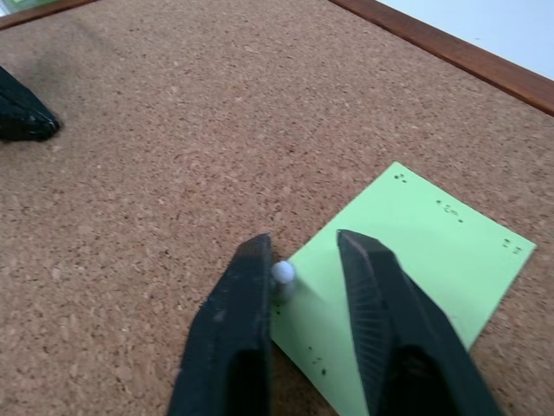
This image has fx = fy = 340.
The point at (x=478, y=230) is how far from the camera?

About 108 millimetres.

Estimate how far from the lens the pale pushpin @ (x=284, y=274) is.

About 100 millimetres.

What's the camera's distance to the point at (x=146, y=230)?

About 119 millimetres.

